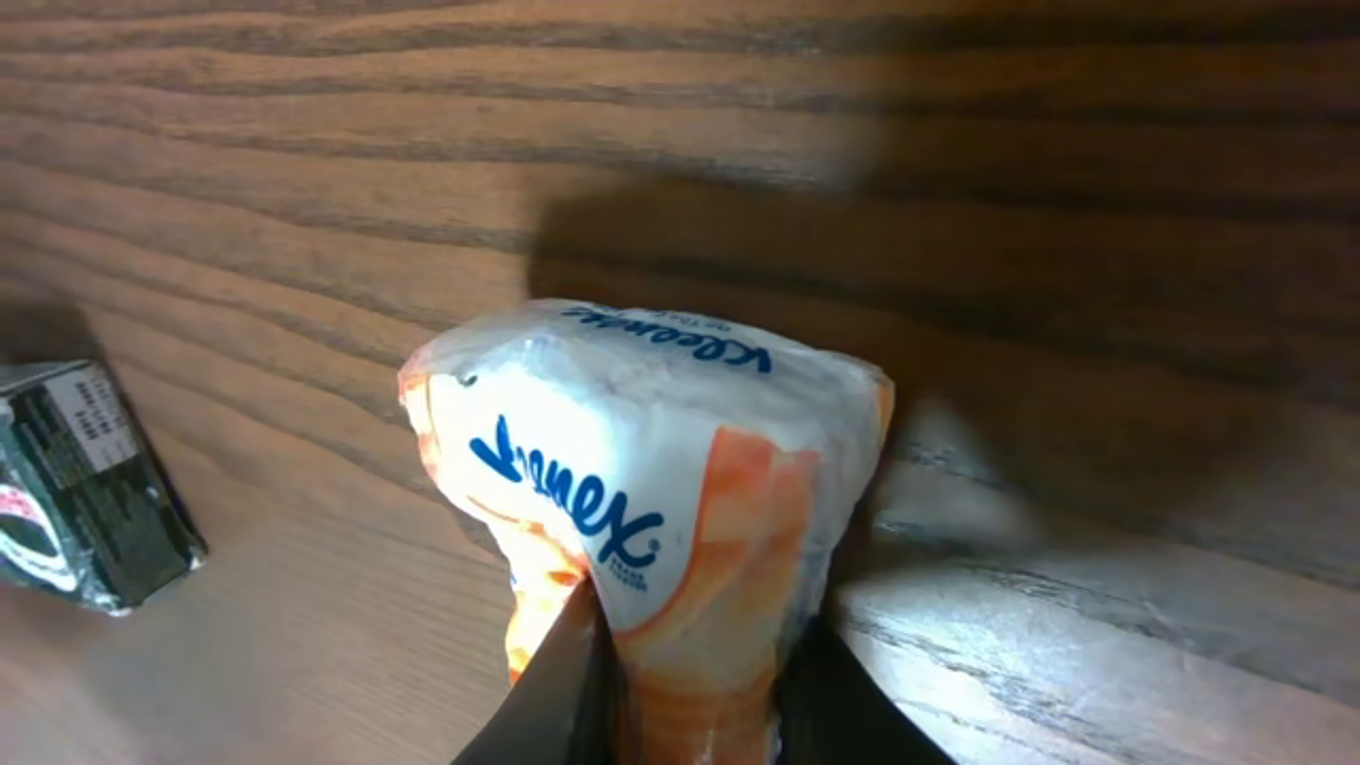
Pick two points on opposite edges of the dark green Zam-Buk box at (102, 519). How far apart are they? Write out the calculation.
Real size ≈ 6.1 cm
Endpoints: (102, 368), (102, 608)
Size in the image = 608 − 368 = 240 px
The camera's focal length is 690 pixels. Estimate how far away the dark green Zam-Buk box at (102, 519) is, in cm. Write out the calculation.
Distance = focal length × real size / size in the image = 690 × 6.1 / 240 = 17.5 cm
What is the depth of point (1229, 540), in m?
0.070
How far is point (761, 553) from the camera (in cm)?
6.9
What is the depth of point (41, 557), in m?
0.182
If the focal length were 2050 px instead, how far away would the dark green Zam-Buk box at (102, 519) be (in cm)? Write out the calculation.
Distance = focal length × real size / size in the image = 2050 × 6.1 / 240 = 52.1 cm
